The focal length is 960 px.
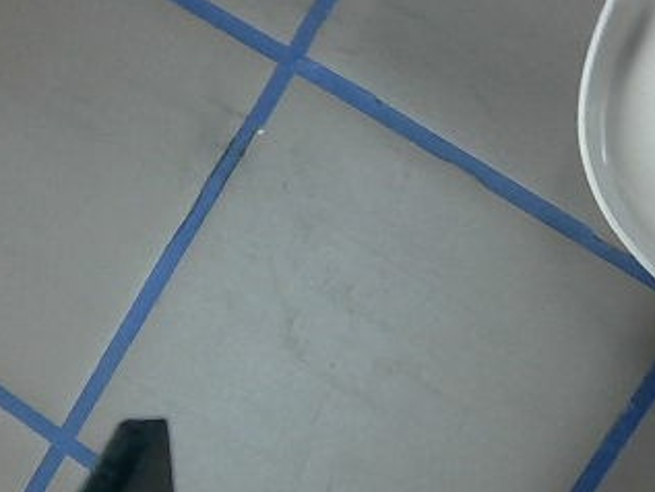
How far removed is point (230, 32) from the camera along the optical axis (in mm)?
498

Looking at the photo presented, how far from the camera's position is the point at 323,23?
1.604ft

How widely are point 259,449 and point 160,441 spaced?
35.4 centimetres

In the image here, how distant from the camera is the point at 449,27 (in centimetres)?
47.7

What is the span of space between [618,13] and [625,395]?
18.5cm

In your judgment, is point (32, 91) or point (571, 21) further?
point (32, 91)

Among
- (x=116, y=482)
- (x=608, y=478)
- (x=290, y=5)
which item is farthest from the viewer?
(x=290, y=5)

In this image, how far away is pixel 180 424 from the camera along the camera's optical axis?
19.54 inches

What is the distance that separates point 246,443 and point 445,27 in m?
0.23

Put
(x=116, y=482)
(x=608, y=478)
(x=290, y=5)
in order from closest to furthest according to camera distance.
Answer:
(x=116, y=482) < (x=608, y=478) < (x=290, y=5)

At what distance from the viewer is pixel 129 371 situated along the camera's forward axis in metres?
0.50

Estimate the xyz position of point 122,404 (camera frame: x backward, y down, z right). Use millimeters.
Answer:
(-503, 82, -105)

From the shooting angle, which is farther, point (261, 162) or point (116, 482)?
point (261, 162)

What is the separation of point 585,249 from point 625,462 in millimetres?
104

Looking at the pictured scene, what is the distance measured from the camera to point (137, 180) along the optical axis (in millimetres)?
505

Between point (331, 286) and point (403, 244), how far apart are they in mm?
42

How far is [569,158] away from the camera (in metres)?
0.47

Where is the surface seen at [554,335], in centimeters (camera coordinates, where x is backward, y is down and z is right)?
(-46.5, 4.4, 11.2)

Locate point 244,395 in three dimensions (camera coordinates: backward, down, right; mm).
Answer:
(-491, 76, -42)

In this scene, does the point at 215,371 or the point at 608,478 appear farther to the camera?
the point at 215,371

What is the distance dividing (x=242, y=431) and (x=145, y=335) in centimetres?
7.0

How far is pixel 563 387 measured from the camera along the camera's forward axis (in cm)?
46.3

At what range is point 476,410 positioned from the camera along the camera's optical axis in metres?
0.47
